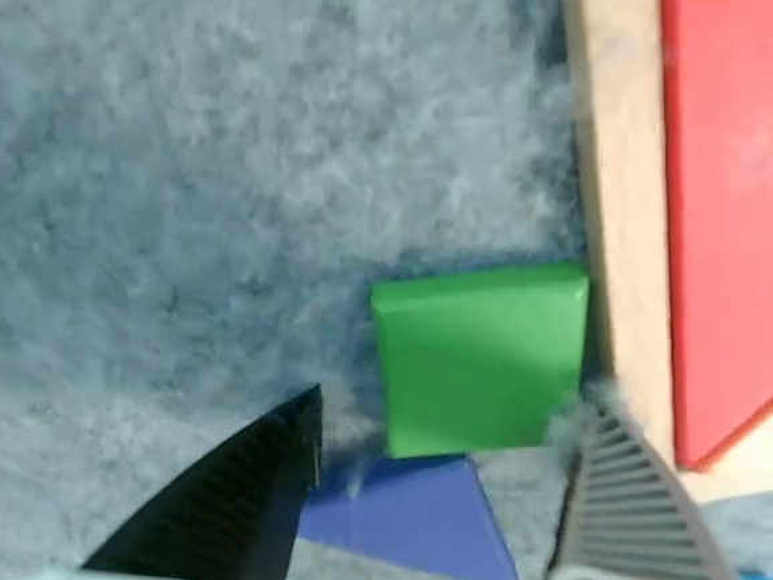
Say the depth of the green square. (in inches)
Answer:
4.1
Let's figure out how wide the dark blue triangle is. (in inches)
Answer:
1.5
From the green square @ x=477, y=359, how far is the dark blue triangle @ x=417, y=517? (in inches)
Answer:
1.6
Could you estimate how far the dark blue triangle is from the camera? (in inches)
Answer:
4.9
